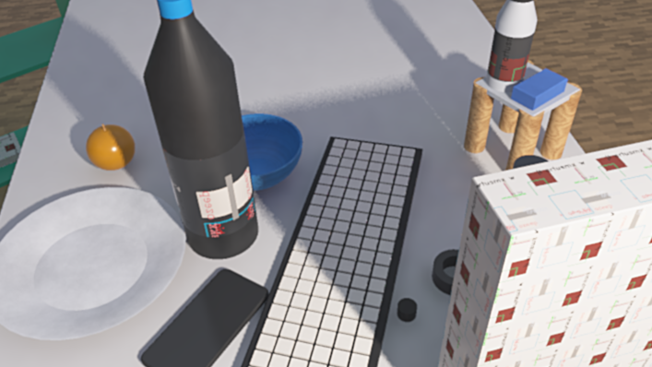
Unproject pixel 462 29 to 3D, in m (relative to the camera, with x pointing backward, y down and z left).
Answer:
(-1.091, -0.273, -0.243)

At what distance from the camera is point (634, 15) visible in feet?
7.99

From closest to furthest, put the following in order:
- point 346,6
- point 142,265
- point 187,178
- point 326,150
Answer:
1. point 187,178
2. point 142,265
3. point 326,150
4. point 346,6

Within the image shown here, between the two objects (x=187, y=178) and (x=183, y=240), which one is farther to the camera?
(x=183, y=240)

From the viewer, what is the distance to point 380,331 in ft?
2.05

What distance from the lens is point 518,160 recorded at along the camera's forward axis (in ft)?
1.58

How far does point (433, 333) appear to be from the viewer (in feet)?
2.09

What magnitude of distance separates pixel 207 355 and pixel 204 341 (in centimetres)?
1.7

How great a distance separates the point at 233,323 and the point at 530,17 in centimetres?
47.7

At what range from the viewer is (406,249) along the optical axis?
28.41 inches

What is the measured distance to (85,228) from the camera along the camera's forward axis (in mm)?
756

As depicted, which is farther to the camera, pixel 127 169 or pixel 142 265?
pixel 127 169

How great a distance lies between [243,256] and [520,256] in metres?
0.41

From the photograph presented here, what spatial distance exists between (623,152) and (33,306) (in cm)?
59.9

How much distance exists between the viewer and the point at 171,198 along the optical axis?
0.80m

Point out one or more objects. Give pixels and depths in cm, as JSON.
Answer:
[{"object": "phone", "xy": [204, 329], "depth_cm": 63.8}, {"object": "bottle", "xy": [513, 38], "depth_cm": 71.5}, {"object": "plate", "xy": [84, 264], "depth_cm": 71.3}, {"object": "block", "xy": [539, 88], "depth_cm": 73.4}]

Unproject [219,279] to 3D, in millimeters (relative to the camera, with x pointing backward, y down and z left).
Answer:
(-686, 108, 120)

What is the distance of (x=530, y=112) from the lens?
0.73 m
